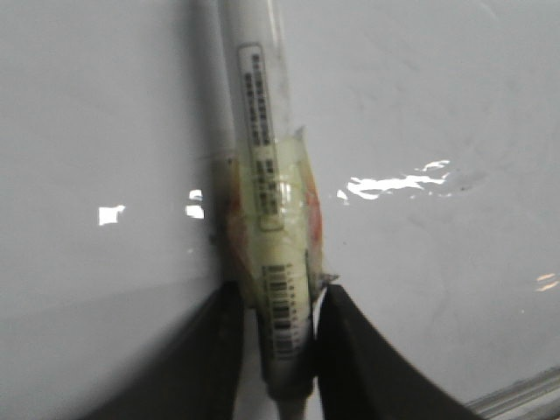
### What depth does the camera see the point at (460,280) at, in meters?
~0.165 m

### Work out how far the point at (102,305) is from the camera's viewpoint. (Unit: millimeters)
~111 mm

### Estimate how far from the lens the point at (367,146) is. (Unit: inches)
~5.7 in

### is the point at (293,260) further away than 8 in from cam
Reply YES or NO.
NO

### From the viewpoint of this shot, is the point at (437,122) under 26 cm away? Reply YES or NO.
YES

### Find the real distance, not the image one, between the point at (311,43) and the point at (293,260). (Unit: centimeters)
~7.2 cm

